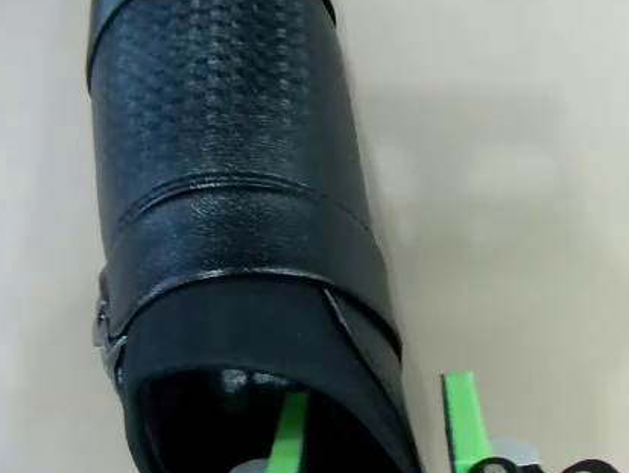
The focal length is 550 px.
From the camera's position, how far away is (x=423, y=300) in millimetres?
193

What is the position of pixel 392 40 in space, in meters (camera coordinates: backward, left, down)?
(-0.181, -0.026, -0.068)

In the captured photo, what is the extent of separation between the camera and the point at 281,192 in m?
0.127

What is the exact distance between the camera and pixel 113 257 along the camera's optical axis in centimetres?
13.0

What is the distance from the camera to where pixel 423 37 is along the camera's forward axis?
180mm

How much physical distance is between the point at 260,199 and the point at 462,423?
69mm

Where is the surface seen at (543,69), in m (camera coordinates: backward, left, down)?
(-0.177, -0.080, -0.060)

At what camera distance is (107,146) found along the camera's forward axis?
143 millimetres

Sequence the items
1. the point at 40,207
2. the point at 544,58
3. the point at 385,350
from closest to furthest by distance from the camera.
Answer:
1. the point at 385,350
2. the point at 544,58
3. the point at 40,207

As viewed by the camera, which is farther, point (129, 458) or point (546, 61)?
point (129, 458)

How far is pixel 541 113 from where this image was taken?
0.587 ft

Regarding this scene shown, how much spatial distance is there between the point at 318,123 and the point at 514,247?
0.297 feet

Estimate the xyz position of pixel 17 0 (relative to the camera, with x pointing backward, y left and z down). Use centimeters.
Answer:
(-19.2, 12.6, -9.8)

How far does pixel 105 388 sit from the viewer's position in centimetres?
21.1

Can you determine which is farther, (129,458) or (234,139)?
(129,458)

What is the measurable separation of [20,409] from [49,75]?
0.475 feet

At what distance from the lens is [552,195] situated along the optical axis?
0.183m

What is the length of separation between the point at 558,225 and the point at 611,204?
0.90 inches

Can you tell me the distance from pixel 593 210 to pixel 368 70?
0.313 feet

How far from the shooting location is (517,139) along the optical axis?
0.181m

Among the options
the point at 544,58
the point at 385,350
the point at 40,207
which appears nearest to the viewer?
the point at 385,350

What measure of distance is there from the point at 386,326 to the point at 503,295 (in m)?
0.082

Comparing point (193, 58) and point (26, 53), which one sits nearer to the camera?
point (193, 58)
